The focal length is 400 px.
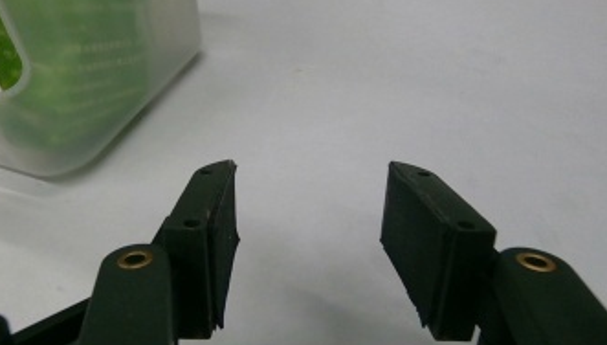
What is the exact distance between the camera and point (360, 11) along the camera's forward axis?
0.266 metres

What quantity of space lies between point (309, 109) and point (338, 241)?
0.259ft

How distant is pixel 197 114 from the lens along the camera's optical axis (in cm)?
20.0

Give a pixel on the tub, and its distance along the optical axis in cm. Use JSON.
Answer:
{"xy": [85, 61], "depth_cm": 15.4}

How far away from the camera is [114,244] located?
5.78 inches

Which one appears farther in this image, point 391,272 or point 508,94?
point 508,94

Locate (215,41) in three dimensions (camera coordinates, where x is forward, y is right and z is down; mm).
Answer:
(252, -56, -84)

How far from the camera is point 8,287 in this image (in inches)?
5.35

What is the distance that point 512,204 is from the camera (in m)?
0.151

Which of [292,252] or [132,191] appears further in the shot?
[132,191]

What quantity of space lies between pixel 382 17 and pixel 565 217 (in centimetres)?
16.7

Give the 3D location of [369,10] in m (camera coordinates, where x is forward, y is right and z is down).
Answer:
(0.267, 0.043, -0.107)

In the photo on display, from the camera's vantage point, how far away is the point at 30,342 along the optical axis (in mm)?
59

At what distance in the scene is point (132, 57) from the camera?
181 mm

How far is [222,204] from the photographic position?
8.6cm

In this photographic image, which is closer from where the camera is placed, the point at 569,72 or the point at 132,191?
the point at 132,191

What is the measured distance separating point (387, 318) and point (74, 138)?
0.464ft

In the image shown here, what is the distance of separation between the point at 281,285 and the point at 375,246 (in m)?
0.035
